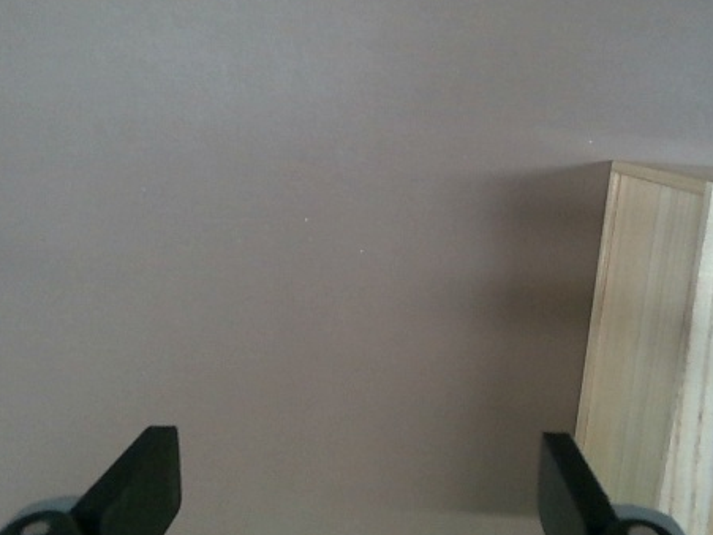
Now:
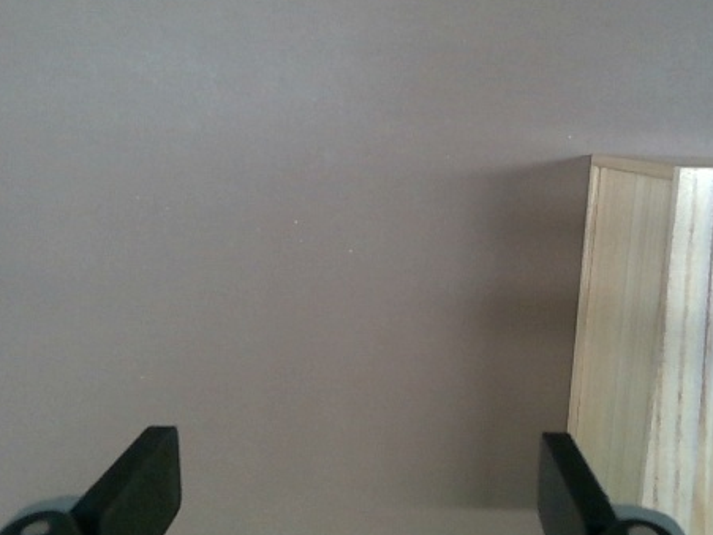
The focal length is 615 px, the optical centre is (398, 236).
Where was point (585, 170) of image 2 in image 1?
[605, 176]
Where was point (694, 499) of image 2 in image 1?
[710, 521]
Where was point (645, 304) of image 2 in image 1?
[667, 321]
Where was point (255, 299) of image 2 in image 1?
[261, 297]
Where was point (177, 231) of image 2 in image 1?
[184, 225]
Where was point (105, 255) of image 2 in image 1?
[108, 247]
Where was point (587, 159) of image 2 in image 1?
[607, 165]
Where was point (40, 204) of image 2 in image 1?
[43, 193]
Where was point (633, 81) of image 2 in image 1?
[657, 86]
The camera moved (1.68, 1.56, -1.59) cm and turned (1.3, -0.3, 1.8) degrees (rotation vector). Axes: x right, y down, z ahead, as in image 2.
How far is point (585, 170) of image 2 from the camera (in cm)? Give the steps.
Match in image 1: (605, 176)
Lens distortion: small
With the camera's turn undone = (605, 176) rotated by (-1.3, 0.3, -1.8) degrees = (606, 183)
Disparity in x = 606 − 585 = 21 px
Pixels from centre = 606 − 398 = 208 px
Depth = (focal length × move right − pixels from centre × move ahead) / disparity = (615 × 1.68 − 208 × (-1.59)) / 21 = (1033.2 − (-330.72)) / 21 = 1363.92 / 21 = 64.9 cm
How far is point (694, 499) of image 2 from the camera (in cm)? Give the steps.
Match in image 1: (710, 521)
Lens distortion: small
With the camera's turn undone = (710, 521) rotated by (-1.3, 0.3, -1.8) degrees = (727, 529)
Disparity in x = 727 − 694 = 33 px
Pixels from centre = 727 − 398 = 329 px
Depth = (focal length × move right − pixels from centre × move ahead) / disparity = (615 × 1.68 − 329 × (-1.59)) / 33 = (1033.2 − (-523.11)) / 33 = 1556.31 / 33 = 47.2 cm
